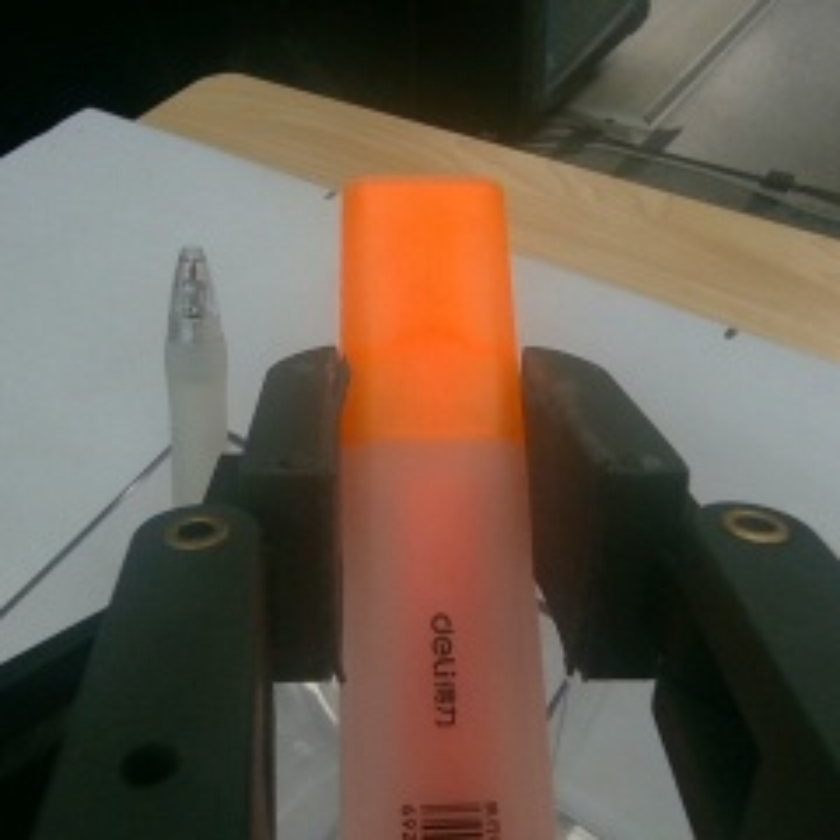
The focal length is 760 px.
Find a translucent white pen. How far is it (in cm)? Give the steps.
Position in the image: (194, 330)
Opposite edges: (166, 376), (225, 376)
Apparent size = 225 - 166 = 59 px
Actual size ~ 1.1 cm
Distance from the camera = focal length * actual size / apparent size = 760 * 1.1 / 59 = 14.2 cm
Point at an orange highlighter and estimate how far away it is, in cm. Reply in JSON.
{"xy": [446, 778], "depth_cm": 8.5}
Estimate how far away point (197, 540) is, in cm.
7.2
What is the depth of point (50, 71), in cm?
77.0
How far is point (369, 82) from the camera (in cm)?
137.1
